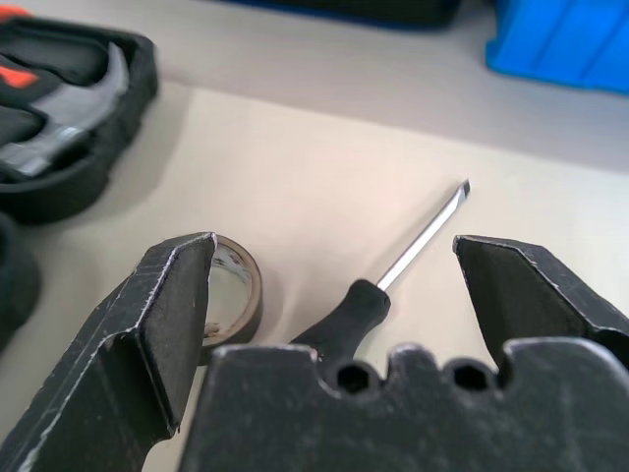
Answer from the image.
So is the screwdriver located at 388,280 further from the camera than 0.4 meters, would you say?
No
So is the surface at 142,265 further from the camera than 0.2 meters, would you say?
No
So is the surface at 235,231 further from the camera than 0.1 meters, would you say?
Yes
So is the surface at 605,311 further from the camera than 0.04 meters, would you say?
Yes
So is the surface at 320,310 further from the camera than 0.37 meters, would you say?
No
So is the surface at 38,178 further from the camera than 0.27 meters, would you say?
No
